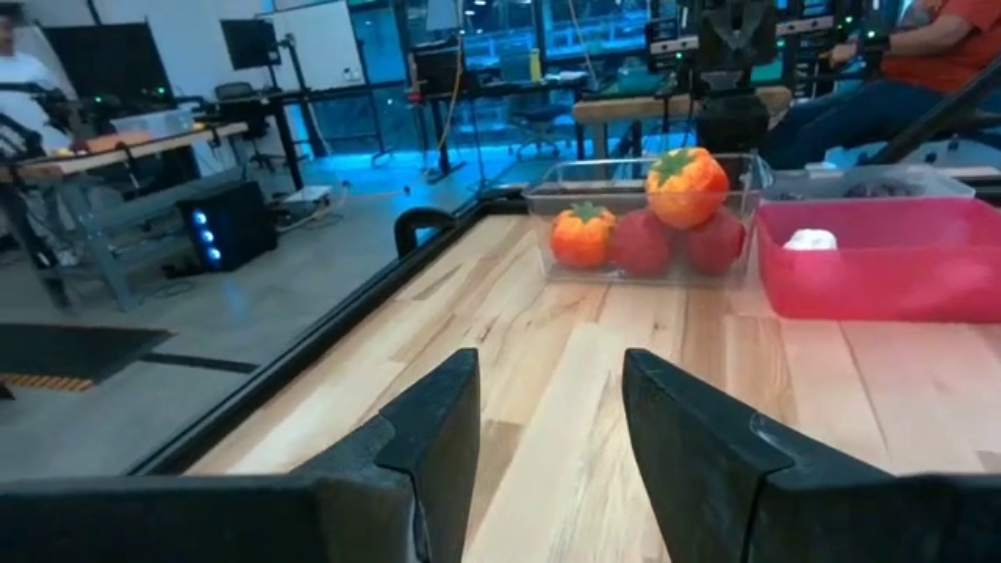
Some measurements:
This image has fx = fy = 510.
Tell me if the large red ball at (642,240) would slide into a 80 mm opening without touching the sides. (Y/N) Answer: Y
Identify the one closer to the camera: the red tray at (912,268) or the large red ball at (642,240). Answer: red tray
